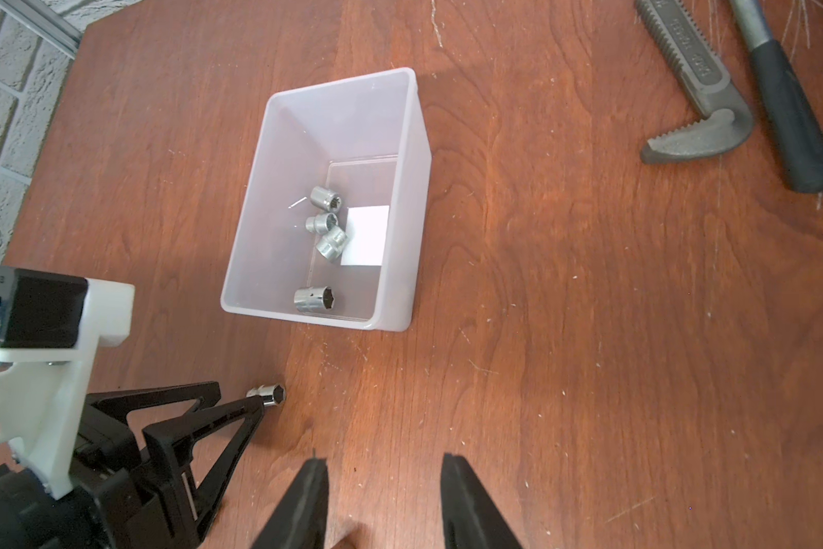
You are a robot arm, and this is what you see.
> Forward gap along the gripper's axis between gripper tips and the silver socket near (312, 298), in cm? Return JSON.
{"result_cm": 15.8}
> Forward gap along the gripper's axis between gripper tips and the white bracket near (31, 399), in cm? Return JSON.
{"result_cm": 5.1}
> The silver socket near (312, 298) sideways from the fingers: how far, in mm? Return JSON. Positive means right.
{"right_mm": -56}
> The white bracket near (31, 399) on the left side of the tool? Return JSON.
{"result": true}
